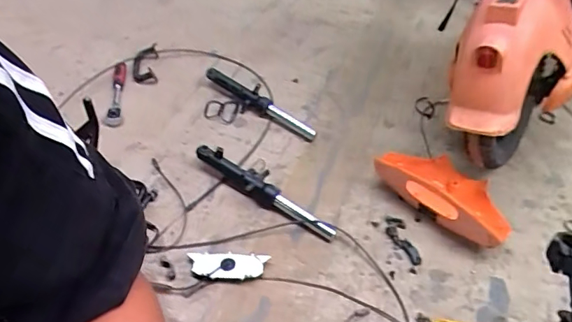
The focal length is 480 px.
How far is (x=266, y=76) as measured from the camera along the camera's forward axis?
1.17 metres

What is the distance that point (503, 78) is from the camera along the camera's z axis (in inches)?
32.26

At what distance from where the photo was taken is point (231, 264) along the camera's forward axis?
85.7 cm

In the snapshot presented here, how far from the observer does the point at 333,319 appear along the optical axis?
0.82 meters

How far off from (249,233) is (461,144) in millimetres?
505

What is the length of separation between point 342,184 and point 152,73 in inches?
21.33

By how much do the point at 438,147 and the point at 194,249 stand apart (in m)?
0.58

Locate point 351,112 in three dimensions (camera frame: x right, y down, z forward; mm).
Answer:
(148, -109, 1085)

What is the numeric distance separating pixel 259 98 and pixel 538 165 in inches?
25.55

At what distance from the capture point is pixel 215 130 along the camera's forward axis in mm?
1069

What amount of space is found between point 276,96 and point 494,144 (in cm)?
50.1

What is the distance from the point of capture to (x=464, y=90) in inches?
34.88

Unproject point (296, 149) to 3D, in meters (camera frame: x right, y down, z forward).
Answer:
(0.022, -0.024, 1.045)

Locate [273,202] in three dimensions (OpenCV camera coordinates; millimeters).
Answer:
(-24, 81, 941)

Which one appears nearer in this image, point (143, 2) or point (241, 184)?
point (241, 184)

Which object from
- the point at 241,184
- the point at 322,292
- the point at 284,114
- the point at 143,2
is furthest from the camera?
the point at 143,2

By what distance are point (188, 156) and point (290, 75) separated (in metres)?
0.34

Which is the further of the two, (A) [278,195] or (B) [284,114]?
(B) [284,114]

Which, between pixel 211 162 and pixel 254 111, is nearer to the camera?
pixel 211 162

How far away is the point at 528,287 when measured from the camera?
2.854 feet

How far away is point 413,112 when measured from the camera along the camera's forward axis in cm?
114.1

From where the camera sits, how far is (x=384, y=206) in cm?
96.7

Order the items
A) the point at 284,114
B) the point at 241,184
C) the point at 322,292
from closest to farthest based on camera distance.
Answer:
the point at 322,292, the point at 241,184, the point at 284,114
